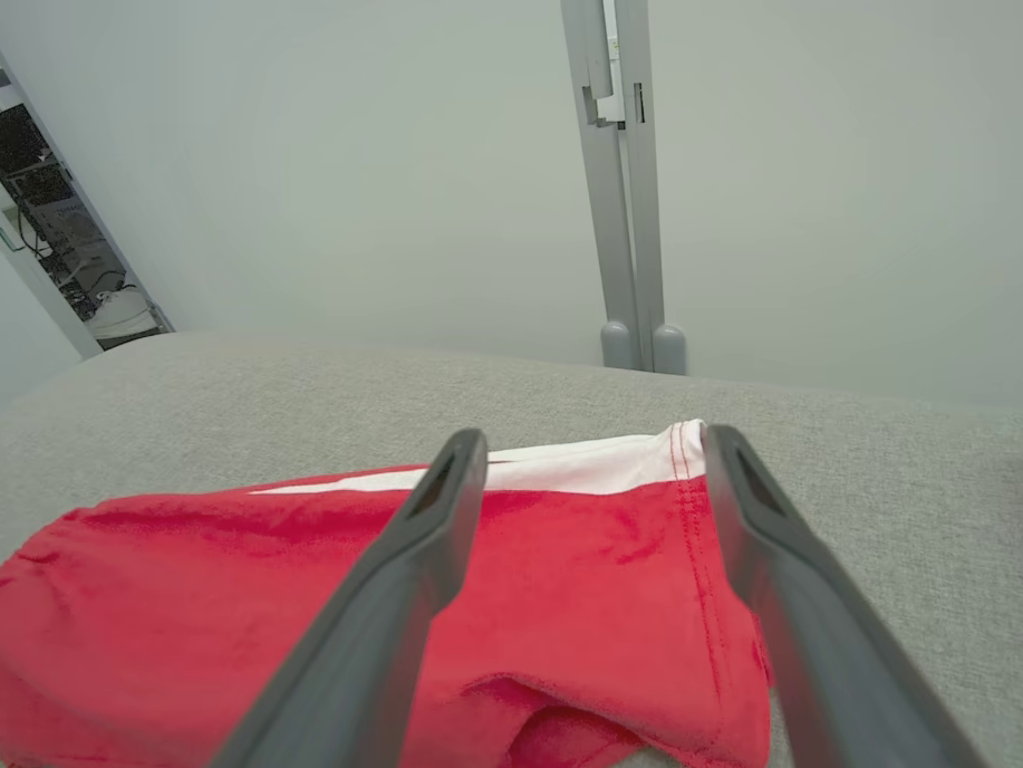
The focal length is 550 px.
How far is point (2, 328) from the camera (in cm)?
78.0
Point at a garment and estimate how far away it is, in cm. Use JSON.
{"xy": [234, 611], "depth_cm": 21.8}
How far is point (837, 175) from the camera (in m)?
0.51
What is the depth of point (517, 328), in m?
0.78
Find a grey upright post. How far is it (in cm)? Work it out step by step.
Location: (607, 194)
Opposite edges: (586, 191), (657, 183)
Size in the image = √((657 - 586)² + (191 - 183)²) = 71 px
Actual size ≈ 8.0 cm
Distance from the camera = focal length · actual size / size in the image = 550 · 8.0 / 71 = 62.0 cm
